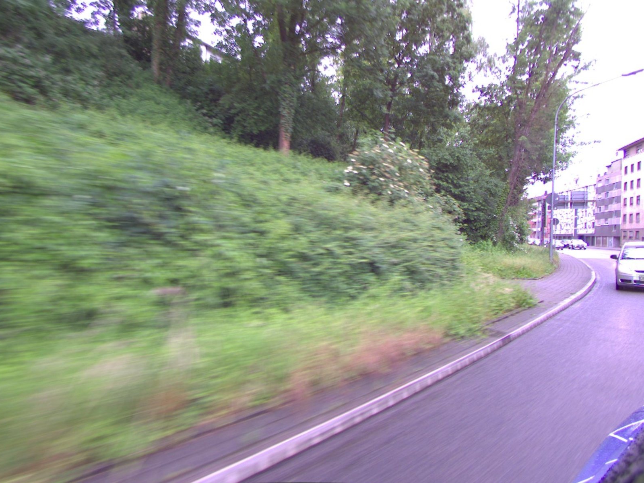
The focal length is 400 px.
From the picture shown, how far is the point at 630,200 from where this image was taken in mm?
75238

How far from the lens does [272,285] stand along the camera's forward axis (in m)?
5.41

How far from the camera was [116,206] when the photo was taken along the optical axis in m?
4.16

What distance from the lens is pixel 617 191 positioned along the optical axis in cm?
8179

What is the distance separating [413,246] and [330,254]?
235 centimetres

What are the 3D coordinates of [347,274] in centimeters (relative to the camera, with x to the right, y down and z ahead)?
(39, 48, 607)

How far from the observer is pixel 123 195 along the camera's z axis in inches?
164

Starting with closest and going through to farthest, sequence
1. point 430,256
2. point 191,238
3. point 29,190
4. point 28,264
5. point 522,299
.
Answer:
1. point 28,264
2. point 29,190
3. point 191,238
4. point 430,256
5. point 522,299

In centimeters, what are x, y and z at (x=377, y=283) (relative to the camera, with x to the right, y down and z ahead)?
(82, 60, 600)

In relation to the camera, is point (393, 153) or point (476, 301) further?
point (393, 153)

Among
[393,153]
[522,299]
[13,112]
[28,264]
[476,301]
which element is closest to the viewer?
[28,264]

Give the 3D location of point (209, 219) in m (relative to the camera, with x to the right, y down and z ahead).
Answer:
(-1.37, -0.26, 4.80)

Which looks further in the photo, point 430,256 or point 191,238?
point 430,256

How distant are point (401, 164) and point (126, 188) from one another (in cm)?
1114

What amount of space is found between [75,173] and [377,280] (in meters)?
4.44

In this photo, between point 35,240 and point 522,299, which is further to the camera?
point 522,299

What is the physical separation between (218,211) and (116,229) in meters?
1.28

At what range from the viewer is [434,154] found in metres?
22.1

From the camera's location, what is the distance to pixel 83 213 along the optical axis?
3992 mm

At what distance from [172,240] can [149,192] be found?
592mm

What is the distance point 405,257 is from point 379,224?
735 millimetres

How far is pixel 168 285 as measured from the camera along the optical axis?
4.31 m

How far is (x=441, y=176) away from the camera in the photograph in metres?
23.0
